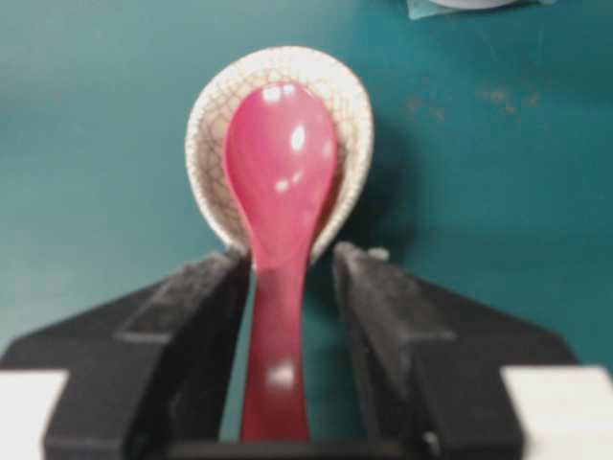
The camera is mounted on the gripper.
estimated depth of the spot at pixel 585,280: 19.4cm.
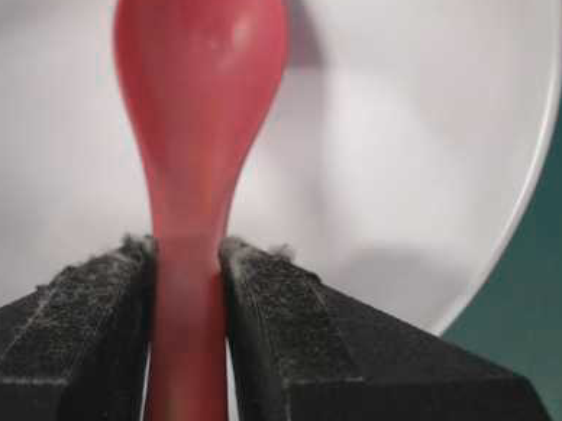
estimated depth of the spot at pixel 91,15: 22.2cm.
